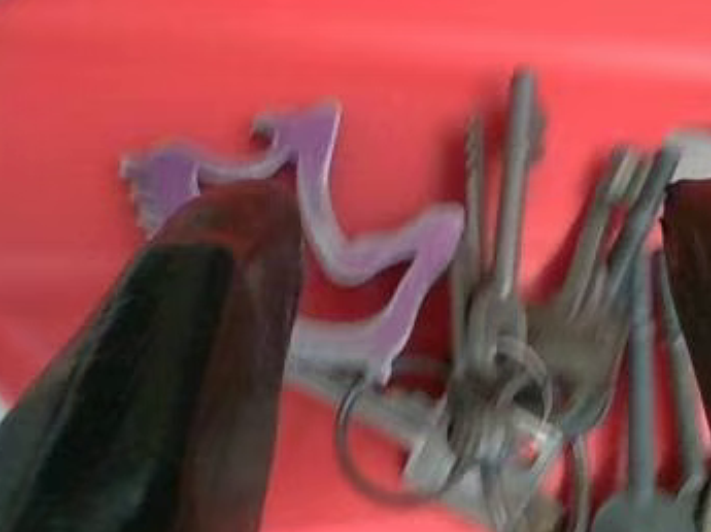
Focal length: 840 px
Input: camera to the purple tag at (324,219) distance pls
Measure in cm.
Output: Approx. 14.7 cm
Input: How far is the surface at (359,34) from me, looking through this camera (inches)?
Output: Approx. 6.3 in
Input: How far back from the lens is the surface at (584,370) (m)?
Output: Approx. 0.147 m
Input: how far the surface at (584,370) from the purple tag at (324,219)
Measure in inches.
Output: Approx. 2.1 in
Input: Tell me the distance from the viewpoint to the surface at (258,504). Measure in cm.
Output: Approx. 8.4 cm
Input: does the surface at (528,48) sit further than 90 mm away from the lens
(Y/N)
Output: Y
